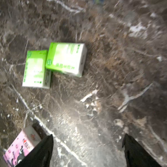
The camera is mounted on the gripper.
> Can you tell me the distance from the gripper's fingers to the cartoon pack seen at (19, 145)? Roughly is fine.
Approximately 7 inches.
